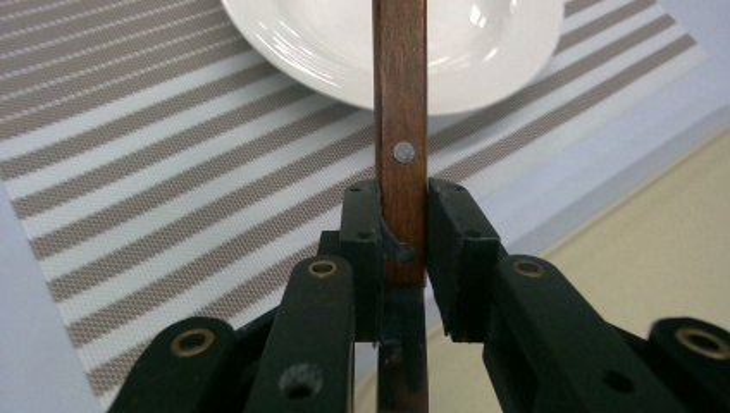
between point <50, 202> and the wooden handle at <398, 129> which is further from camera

point <50, 202>

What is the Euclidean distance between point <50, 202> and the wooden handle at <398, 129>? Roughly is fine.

0.18 m

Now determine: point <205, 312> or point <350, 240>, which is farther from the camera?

point <205, 312>

